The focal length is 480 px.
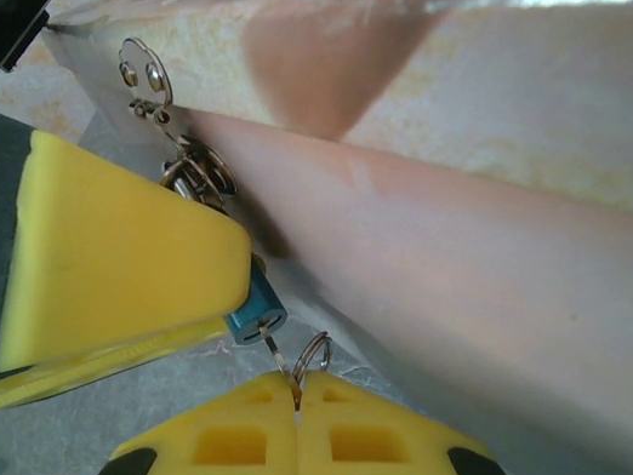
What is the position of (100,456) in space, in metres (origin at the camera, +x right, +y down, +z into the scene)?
(-0.144, 0.146, 0.315)

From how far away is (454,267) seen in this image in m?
0.06

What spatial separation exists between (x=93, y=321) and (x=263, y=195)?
3.5 centimetres

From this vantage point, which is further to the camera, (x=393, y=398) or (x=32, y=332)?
(x=393, y=398)

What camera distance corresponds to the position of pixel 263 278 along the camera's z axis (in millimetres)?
89

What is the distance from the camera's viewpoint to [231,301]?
81 millimetres

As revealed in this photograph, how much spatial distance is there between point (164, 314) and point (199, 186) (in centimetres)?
2.9

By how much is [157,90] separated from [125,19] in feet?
0.04

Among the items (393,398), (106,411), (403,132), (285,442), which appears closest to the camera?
(403,132)

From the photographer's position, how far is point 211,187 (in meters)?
0.09

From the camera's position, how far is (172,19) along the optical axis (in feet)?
0.21

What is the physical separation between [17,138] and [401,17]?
6.0cm

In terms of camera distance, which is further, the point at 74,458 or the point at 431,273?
the point at 74,458

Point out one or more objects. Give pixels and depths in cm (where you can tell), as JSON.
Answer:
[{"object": "tiny blue-teal padlock", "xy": [256, 308], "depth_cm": 8.5}, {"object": "thin silvery key", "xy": [279, 364]}]

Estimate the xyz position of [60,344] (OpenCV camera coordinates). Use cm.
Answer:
(-3.6, 1.5, 6.5)

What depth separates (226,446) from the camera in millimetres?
74

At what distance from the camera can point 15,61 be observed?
0.13 m

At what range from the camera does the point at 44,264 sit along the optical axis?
0.07 metres
